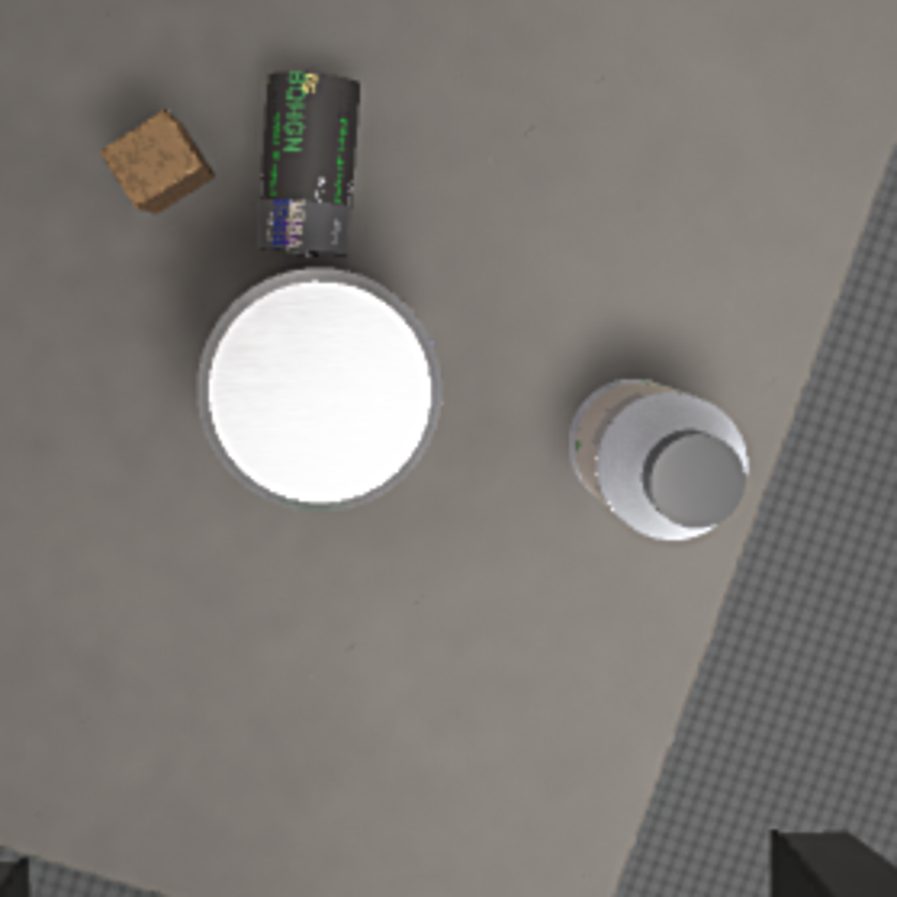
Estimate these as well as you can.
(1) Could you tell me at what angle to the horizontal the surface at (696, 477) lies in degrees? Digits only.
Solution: 0
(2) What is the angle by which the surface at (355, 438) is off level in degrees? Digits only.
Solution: 0
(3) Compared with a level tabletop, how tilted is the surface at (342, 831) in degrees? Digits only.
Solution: 0
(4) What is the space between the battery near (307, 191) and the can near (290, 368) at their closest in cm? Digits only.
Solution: 0.4
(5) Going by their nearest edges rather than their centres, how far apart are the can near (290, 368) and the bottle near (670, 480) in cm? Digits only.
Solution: 6.0
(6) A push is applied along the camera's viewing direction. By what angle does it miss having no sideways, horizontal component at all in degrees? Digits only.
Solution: 8
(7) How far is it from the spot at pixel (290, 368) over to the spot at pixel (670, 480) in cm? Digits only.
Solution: 12.3
